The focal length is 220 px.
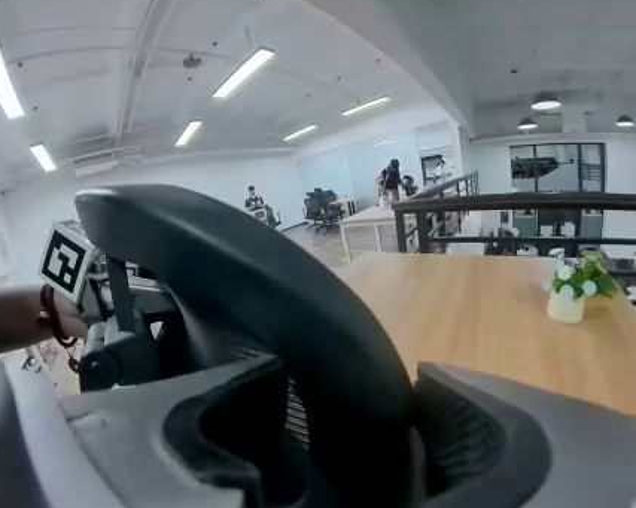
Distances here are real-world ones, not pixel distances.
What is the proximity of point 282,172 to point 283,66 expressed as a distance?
11.730ft

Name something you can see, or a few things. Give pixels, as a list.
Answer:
- small potted plant (568, 292)

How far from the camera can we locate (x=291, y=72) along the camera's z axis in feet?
12.858

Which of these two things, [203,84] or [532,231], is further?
[532,231]

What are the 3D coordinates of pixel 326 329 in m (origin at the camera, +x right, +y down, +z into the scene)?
(0.003, 0.032, 0.092)

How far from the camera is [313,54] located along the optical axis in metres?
3.411

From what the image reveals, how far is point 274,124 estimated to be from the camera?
253.56 inches

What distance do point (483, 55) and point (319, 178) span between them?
17.136 feet

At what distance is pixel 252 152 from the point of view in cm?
648.0

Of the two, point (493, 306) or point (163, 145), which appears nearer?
point (493, 306)

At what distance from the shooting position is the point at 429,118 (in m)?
4.727

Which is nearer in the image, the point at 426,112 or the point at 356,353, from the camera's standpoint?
the point at 356,353

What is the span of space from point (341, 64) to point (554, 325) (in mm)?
5432

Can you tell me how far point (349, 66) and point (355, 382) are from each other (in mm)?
5645

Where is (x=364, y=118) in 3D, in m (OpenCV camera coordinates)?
(1.196, -3.780, 5.574)

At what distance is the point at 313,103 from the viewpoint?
5502mm

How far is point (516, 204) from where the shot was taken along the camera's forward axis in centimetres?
91.9

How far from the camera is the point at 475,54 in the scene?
2.686 m
